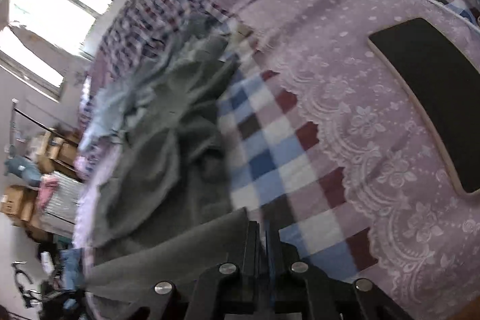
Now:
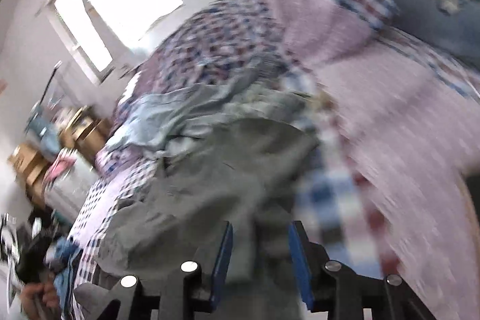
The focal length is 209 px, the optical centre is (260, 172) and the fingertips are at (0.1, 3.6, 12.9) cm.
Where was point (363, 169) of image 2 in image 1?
[273, 67]
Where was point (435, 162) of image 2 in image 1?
[341, 38]
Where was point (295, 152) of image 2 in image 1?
[218, 78]
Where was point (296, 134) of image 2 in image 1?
[220, 65]
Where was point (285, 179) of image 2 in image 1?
[210, 99]
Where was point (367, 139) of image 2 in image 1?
[278, 44]
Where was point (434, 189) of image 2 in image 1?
[341, 58]
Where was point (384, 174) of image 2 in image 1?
[292, 63]
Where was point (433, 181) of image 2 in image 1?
[340, 53]
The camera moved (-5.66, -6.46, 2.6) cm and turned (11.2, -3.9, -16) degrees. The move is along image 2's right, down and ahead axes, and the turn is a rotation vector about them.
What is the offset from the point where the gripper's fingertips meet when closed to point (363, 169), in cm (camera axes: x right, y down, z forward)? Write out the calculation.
In image 1: (273, 67)
Lens distortion: too large to triangulate
Depth ~ 20.9 cm
Right of the camera ~ 11.2 cm
Down from the camera ~ -0.3 cm
Offset = (right, down, depth) - fingertips = (11.2, -0.3, 20.9) - (0.1, 3.6, 12.9) = (11.1, -3.9, 8.0) cm
Would the fingertips close on that exact spot? no
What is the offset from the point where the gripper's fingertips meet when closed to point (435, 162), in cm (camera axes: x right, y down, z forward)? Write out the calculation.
In image 1: (341, 38)
Lens distortion: too large to triangulate
Depth ~ 16.1 cm
Right of the camera ~ 18.3 cm
Down from the camera ~ -1.1 cm
Offset = (right, down, depth) - fingertips = (18.3, -1.1, 16.1) - (0.1, 3.6, 12.9) = (18.2, -4.7, 3.2) cm
Would the fingertips close on that exact spot? no
